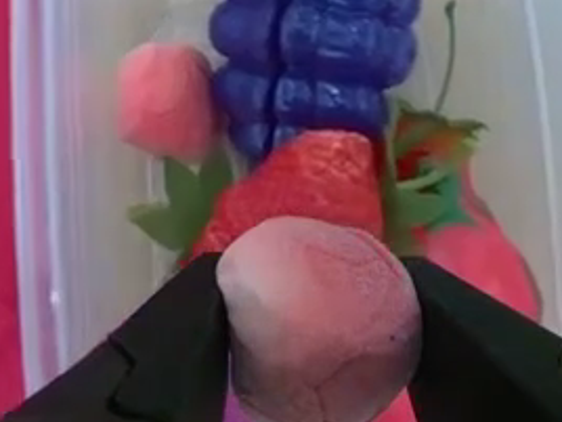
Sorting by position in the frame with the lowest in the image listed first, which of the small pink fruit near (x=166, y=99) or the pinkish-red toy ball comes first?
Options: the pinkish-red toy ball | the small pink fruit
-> the pinkish-red toy ball
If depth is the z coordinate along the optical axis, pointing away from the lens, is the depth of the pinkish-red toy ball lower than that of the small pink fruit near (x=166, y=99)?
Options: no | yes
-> yes
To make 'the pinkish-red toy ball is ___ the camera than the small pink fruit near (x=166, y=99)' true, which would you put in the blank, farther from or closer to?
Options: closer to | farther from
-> closer to
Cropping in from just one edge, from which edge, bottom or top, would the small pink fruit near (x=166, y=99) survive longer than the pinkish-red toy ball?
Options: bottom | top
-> bottom
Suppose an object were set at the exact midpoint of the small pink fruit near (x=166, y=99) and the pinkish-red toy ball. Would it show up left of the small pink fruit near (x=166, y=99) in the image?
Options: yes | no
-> no
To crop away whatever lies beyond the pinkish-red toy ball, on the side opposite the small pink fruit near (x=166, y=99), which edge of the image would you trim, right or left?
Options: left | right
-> right
